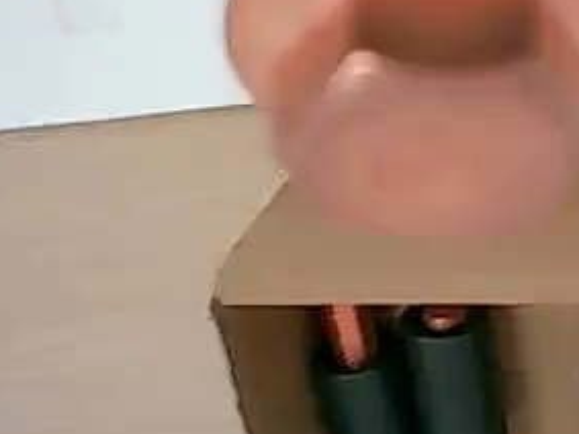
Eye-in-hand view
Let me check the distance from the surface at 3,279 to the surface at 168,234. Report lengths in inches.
The distance is about 2.0 in.
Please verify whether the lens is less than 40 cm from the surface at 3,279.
Yes
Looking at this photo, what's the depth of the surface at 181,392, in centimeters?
It's roughly 26.9 cm from the lens.
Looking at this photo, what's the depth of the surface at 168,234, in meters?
About 0.256 m.
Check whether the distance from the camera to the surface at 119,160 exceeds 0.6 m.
No
